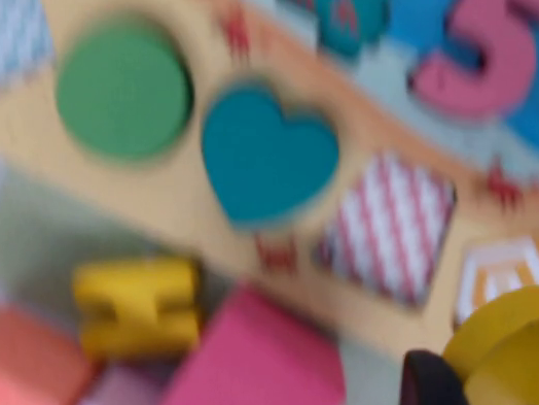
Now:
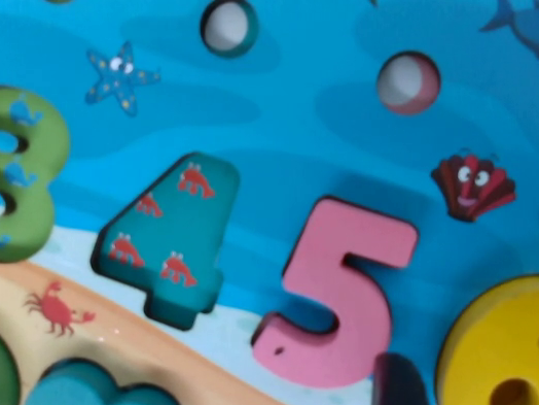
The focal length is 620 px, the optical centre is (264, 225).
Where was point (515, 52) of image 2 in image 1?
out of view
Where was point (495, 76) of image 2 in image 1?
out of view
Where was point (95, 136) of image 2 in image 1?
out of view
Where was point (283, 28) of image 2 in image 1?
out of view
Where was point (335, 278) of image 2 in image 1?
[496, 28]
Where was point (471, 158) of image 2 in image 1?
out of view
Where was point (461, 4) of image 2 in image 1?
out of view
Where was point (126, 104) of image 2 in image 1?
out of view
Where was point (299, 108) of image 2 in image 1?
out of view
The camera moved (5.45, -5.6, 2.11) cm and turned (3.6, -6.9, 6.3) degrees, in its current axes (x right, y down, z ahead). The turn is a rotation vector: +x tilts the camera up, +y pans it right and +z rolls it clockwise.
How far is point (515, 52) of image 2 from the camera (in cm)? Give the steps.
Same point in image 1: out of view, so can't triangulate
Depth ≈ 12.0 cm
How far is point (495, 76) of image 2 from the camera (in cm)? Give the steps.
Same point in image 1: out of view, so can't triangulate
Depth ≈ 12.1 cm
